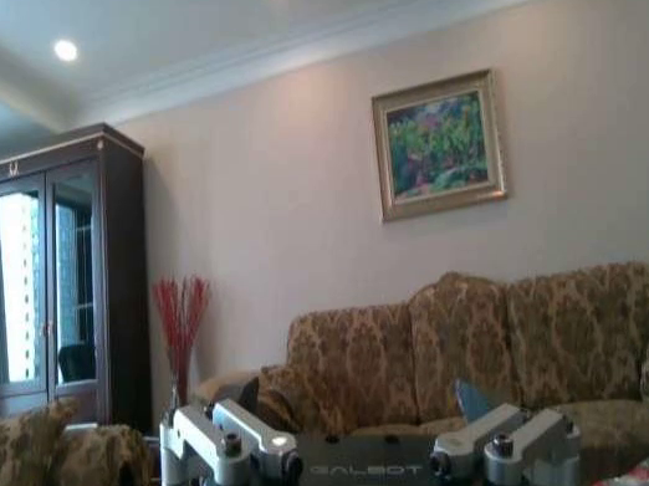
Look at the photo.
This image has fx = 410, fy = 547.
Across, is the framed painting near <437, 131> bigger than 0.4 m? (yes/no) Yes.
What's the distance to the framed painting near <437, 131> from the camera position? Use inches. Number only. 105.3
